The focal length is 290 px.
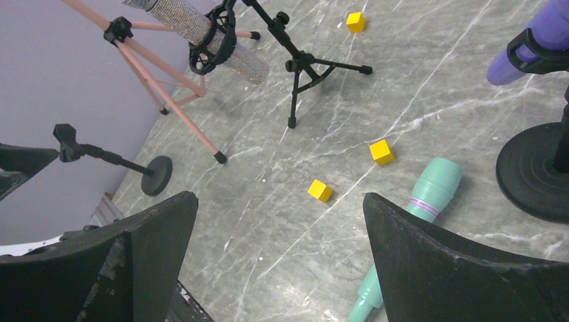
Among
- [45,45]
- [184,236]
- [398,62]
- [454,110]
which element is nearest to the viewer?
[184,236]

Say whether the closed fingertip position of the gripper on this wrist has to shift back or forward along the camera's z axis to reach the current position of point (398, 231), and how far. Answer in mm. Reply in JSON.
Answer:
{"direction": "back", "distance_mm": 50}

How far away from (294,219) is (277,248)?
2.20 inches

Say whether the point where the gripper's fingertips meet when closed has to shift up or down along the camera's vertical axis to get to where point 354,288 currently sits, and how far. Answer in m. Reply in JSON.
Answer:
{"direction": "down", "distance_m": 0.156}

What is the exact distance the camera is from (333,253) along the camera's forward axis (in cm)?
42.8

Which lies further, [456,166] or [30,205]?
[30,205]

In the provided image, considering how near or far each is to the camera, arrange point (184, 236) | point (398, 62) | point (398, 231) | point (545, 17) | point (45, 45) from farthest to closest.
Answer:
point (45, 45), point (398, 62), point (545, 17), point (184, 236), point (398, 231)

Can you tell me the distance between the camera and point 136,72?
686 mm

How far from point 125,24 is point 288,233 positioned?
1.612ft

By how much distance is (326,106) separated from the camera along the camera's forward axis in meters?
0.541

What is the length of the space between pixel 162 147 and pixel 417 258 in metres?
0.828

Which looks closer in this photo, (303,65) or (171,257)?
(171,257)

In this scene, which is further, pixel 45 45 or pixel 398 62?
pixel 45 45

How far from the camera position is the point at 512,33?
40.5cm

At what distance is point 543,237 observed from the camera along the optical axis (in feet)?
1.015

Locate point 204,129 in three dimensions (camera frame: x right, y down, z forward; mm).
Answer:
(-212, -75, 729)

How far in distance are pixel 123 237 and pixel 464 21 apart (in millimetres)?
546

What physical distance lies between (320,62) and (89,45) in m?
0.633

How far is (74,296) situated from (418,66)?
51.1 cm

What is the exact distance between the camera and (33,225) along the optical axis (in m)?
0.775

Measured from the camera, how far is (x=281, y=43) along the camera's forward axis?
0.473 meters

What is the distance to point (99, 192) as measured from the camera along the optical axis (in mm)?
871

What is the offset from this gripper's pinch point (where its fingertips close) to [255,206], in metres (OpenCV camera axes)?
(-0.057, 0.069, 0.394)

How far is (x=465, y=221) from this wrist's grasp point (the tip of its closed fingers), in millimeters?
306

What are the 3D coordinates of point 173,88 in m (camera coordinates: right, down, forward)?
(-0.368, -0.226, 0.918)

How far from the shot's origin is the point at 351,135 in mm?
489

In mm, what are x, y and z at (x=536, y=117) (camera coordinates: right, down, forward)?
(303, -52, 354)
